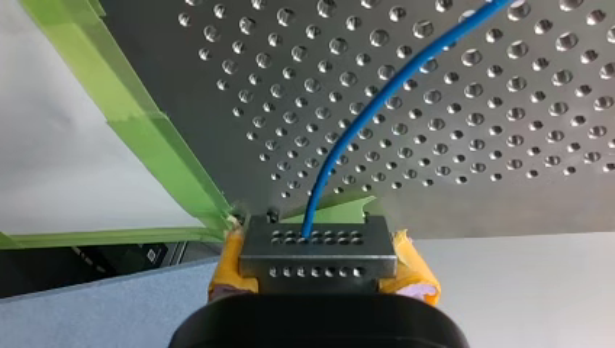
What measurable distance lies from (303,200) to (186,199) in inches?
3.71

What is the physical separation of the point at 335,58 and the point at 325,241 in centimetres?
13.1

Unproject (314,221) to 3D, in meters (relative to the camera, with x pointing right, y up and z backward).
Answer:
(0.003, -0.026, -0.324)

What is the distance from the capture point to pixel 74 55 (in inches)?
9.61

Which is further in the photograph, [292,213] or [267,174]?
[292,213]

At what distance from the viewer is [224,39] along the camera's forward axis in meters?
0.222

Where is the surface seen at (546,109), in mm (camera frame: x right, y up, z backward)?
(122, 40, -226)

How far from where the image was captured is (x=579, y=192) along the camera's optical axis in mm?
271

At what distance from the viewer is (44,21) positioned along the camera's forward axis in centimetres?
22.9

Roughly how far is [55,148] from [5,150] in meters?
0.052

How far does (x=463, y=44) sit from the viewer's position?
0.205 metres

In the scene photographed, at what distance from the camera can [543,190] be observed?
10.83 inches

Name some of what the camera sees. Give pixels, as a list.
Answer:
- blue cable (383, 94)

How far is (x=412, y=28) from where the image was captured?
202mm

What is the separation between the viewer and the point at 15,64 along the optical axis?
10.20 inches

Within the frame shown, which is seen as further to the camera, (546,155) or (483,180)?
(483,180)

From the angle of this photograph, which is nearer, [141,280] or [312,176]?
[312,176]

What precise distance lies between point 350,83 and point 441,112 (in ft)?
0.171
